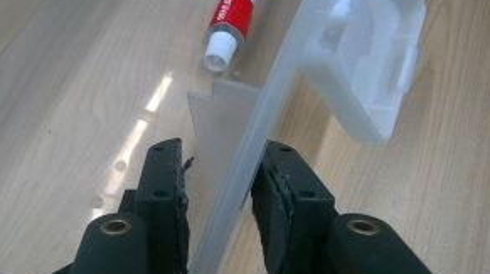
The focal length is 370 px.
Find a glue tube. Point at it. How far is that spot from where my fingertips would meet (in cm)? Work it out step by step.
Where the fingertips would meet: pixel (209, 160), depth ≈ 10.8 cm
Glue tube: pixel (229, 26), depth ≈ 19.0 cm
Forward = object depth − fingertip depth = 19.0 − 10.8 = 8.2 cm
Right of the fingertips ≈ 1.4 cm
Down from the fingertips ≈ -7.4 cm
Straight-line distance = √(forward² + right² + down²) = √(8.2² + 1.4² + (-7.4)²) = 11.1 cm
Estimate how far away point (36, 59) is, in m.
0.222
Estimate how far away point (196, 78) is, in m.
0.207
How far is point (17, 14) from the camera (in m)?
0.238
